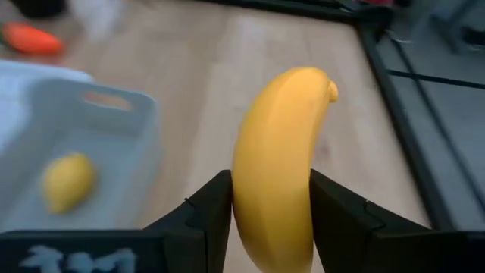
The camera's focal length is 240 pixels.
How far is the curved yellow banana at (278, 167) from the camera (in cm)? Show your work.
Physical size ≈ 3.0 cm
Edge pixels: (232, 160), (309, 173)
Size in pixels = √((309 − 232)² + (173 − 160)²) = 78 px
Distance from the camera = focal length × physical size ÷ size in pixels = 240 × 3.0 ÷ 78 = 9.2 cm
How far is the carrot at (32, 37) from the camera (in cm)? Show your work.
Physical size ≈ 4.3 cm
Edge pixels: (26, 53), (36, 29)
Size in pixels = √((36 − 26)² + (53 − 29)²) = 26 px
Distance from the camera = focal length × physical size ÷ size in pixels = 240 × 4.3 ÷ 26 = 39.7 cm
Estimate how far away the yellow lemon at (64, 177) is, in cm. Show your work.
Physical size ≈ 5.5 cm
Edge pixels: (53, 160), (80, 201)
Size in pixels = √((80 − 53)² + (201 − 160)²) = 49 px
Distance from the camera = focal length × physical size ÷ size in pixels = 240 × 5.5 ÷ 49 = 26.9 cm
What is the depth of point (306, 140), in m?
0.094
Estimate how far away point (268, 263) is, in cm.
9.2
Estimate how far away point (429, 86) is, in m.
1.920
